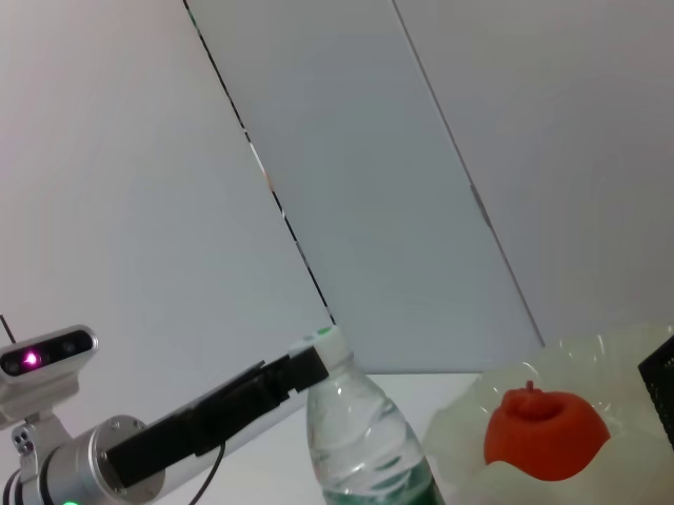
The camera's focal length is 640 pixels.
Pixel column 155, row 113 — depth? No need to be exact.

91 centimetres

Work out how much farther pixel column 475, row 225 lies from the camera than pixel column 508, row 78 does. No need to be exact.

10 centimetres

I'd like to know which is nearer the camera: the orange seen at column 547, row 429 or the fruit plate seen at column 621, row 363.

the orange

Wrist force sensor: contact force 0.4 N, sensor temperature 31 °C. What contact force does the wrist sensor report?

0.4 N

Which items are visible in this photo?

Robot arm with camera, bottle, pale bowl, red fruit-like object, white panels

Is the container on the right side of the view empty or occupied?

It is occupied by a rounded red object.

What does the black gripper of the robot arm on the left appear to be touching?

A clear plastic bottle

distance from camera to pixel column 450, row 449? No need to be exact.

48 centimetres

